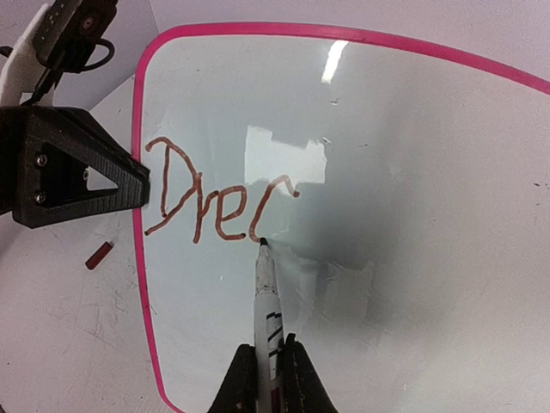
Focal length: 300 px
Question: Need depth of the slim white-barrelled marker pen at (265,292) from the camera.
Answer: 10.9 cm

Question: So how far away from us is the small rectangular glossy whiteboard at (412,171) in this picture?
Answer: 11.4 cm

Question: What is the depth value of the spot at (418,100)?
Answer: 10.4 cm

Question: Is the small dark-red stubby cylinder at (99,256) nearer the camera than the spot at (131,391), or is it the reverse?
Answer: the spot at (131,391)

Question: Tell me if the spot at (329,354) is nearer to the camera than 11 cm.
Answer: no

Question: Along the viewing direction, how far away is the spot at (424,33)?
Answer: 38.3 cm

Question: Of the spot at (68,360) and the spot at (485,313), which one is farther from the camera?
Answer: the spot at (68,360)

